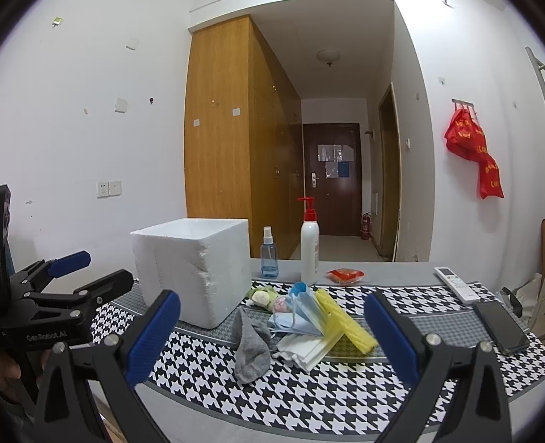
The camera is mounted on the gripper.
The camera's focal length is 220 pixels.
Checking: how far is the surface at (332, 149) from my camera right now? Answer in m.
I'd estimate 3.75 m.

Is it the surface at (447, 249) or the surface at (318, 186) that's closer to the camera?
The surface at (447, 249) is closest.

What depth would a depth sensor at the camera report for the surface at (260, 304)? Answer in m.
Estimated at 0.39 m.

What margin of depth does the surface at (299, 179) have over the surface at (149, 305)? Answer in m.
By about 3.22 m.

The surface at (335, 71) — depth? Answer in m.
I'd say 2.50 m.

